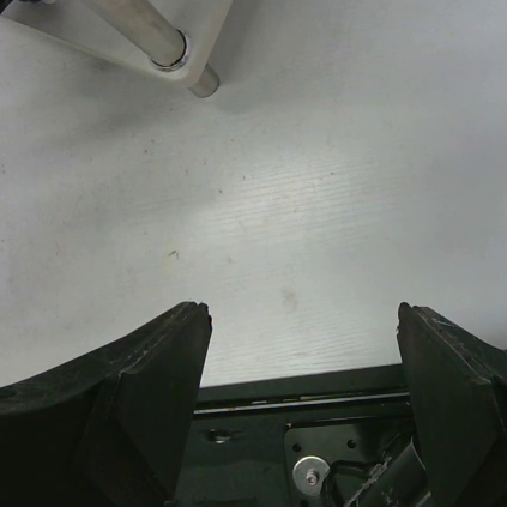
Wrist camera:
Is the target, the shelf leg seen at x=119, y=10, left or right of where the fingers are? Reply in plain English.

Left, as far as I can tell.

Would the gripper still be short of the shelf leg seen at x=119, y=10 after advancing 32 centimetres in the direction it points? (Y/N)

N

